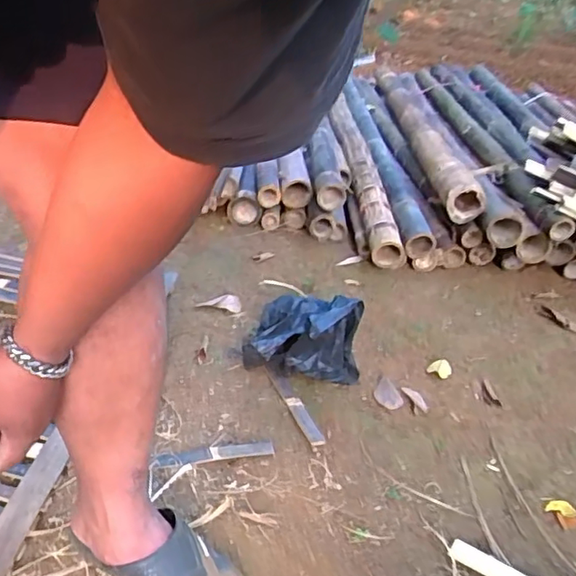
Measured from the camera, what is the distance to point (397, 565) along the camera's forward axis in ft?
2.271

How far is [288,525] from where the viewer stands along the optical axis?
0.717 meters

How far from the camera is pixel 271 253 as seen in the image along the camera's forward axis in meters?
1.474

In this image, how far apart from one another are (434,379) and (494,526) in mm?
371

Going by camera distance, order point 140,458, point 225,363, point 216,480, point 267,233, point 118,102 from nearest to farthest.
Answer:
point 118,102, point 140,458, point 216,480, point 225,363, point 267,233

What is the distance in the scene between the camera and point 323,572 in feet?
2.185

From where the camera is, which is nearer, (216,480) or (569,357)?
(216,480)

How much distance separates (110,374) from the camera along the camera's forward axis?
491 mm

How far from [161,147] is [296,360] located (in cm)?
68.5

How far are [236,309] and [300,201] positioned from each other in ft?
1.853

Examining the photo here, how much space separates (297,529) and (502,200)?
1.086 meters

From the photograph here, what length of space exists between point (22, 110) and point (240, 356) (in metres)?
0.709

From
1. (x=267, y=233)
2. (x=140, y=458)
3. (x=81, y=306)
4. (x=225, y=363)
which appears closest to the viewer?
(x=81, y=306)

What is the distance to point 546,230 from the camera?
1.475 m

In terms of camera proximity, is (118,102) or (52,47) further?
(52,47)

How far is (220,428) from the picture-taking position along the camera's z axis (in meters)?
0.854

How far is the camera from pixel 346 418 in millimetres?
945

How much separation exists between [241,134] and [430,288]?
1307mm

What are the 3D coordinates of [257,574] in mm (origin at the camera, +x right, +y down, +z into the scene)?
(-39, 352, 639)

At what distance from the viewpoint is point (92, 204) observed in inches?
12.94

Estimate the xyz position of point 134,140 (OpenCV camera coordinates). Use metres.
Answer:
(-0.085, -0.078, 0.306)

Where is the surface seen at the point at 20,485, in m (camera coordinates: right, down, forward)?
(-0.342, 0.252, 0.639)

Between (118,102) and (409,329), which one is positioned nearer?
(118,102)
